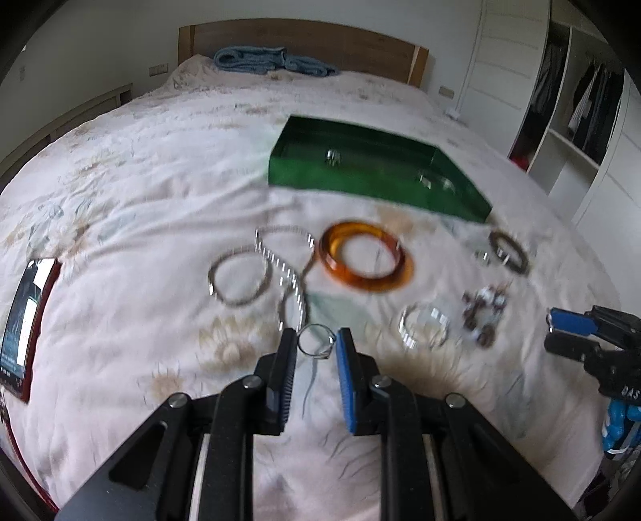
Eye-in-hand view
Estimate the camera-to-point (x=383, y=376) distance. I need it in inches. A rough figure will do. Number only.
3

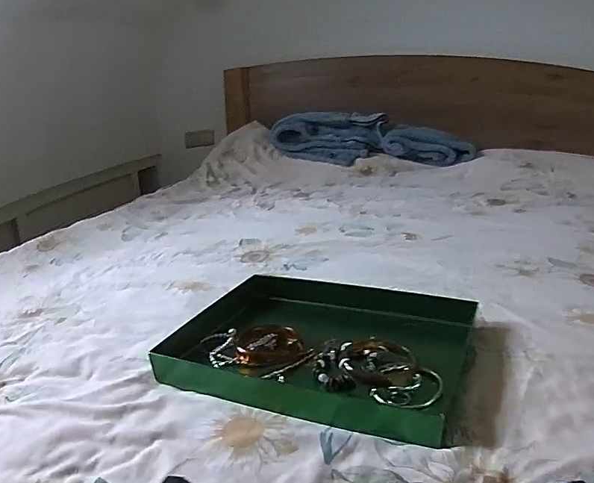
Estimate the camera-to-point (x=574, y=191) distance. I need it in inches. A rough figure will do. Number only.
50

